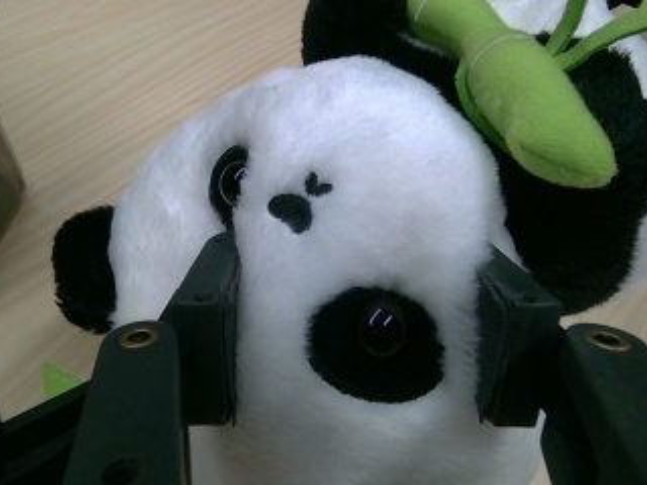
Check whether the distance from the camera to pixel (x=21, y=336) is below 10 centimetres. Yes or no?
no

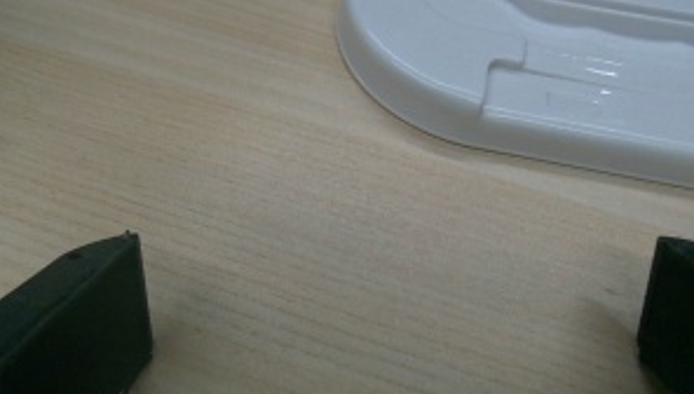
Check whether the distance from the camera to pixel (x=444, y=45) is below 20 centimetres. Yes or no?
yes

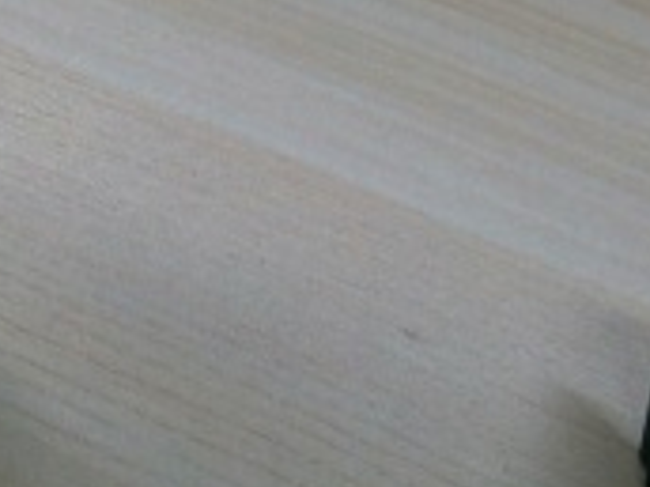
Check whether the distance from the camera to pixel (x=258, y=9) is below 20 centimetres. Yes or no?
yes

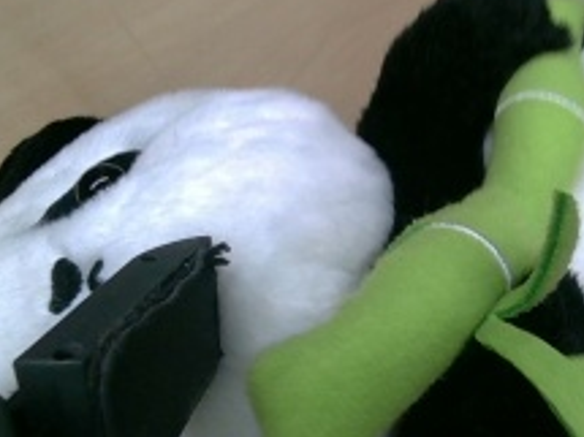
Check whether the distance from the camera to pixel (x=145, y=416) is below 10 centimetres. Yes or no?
yes

